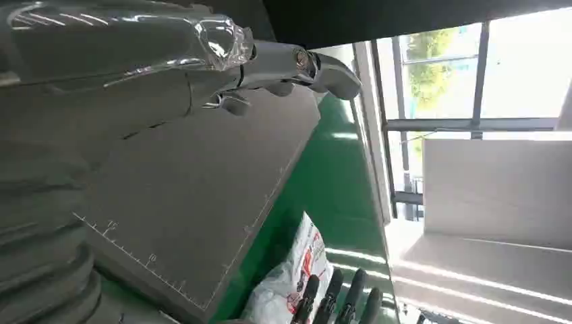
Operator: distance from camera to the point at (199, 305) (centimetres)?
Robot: roughly 27.0 centimetres
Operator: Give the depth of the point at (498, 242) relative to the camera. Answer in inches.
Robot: roughly 87.0 inches
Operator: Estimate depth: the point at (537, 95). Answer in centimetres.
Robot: roughly 183.7 centimetres
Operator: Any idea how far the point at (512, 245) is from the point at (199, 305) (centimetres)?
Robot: roughly 262.7 centimetres
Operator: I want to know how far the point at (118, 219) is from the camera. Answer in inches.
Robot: roughly 8.1 inches
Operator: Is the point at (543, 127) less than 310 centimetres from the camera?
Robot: yes
